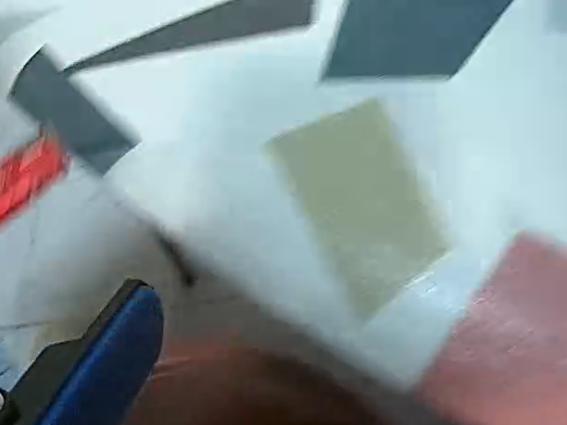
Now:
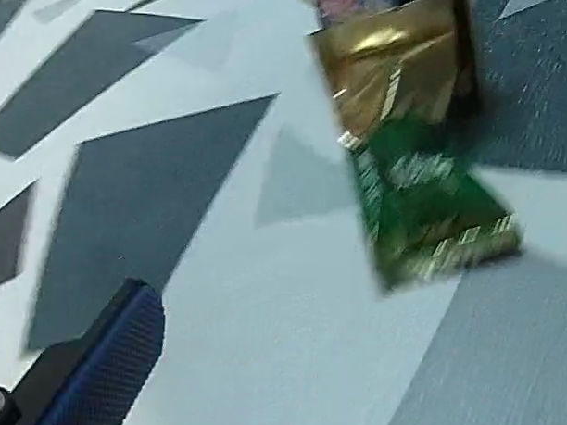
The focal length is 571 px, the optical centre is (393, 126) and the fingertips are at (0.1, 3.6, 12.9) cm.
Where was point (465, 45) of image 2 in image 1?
out of view
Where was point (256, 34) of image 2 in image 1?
out of view
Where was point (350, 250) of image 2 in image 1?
out of view
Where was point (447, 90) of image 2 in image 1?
out of view
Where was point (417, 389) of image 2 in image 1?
out of view
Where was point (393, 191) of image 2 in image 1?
out of view
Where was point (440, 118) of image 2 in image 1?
out of view
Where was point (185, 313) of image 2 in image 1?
[492, 73]
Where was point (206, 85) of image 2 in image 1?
out of view
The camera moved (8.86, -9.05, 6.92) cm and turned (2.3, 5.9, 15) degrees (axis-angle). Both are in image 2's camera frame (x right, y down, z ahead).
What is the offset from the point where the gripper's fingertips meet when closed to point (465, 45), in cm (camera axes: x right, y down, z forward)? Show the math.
Match in image 1: out of view, so can't triangulate
Depth: about 21.5 cm
Right of the camera = (x - centre x) * depth / focal length = (465 - 393) * 21.5 / 571 = 2.7 cm
Down from the camera = (y - centre y) * depth / focal length = (45 - 126) * 21.5 / 571 = -3.0 cm
Offset = (right, down, depth) - fingertips = (2.7, -3.0, 21.5) - (0.1, 3.6, 12.9) = (2.6, -6.6, 8.6) cm
Would closing now pinch that exact spot? no
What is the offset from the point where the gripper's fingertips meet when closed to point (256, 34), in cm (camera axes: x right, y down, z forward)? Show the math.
Match in image 1: out of view, so can't triangulate
Depth: about 32.5 cm
Right of the camera: about -8.0 cm
Down from the camera: about -5.4 cm
Offset = (right, down, depth) - fingertips = (-8.0, -5.4, 32.5) - (0.1, 3.6, 12.9) = (-8.1, -9.0, 19.6) cm
Would closing now pinch that exact spot? no
